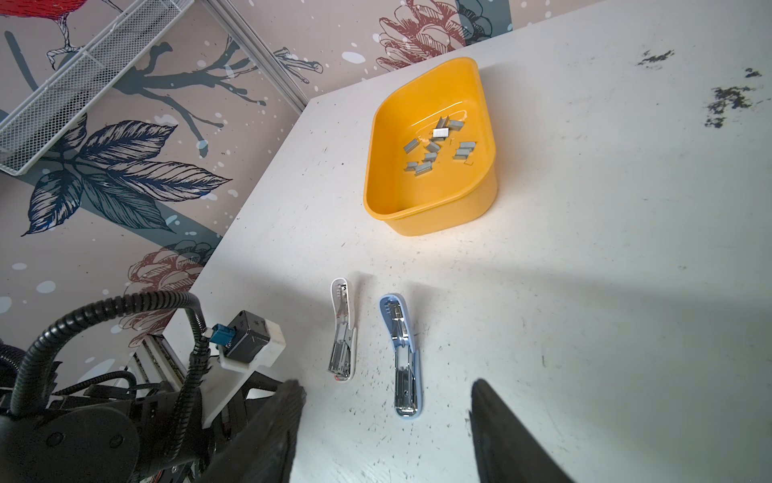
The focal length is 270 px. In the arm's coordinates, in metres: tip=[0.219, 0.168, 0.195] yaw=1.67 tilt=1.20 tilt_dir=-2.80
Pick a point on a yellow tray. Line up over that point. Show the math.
Yellow tray: at (416, 217)
Spot straight below the gripper: (501, 431)
Gap right in the picture ≈ -0.032 m
Gap up in the picture ≈ 0.186 m
Picture right, in the arm's axes = (cos(yaw), sin(yaw)) = (cos(1.67), sin(1.67)) = (-0.099, 0.995)
Picture up, in the arm's axes = (-sin(yaw), cos(yaw)) = (-0.995, -0.099)
Move = gap right * picture right + gap up * picture up = -0.032 * (-0.099, 0.995) + 0.186 * (-0.995, -0.099) = (-0.182, -0.050) m
Target = tip + move = (0.219, 0.168) + (-0.182, -0.050) = (0.037, 0.118) m
Distance to move = sqrt((-0.182)^2 + (-0.050)^2) = 0.189 m
Lined up before moving (within 0.02 m)? 0.189 >= 0.02, so no
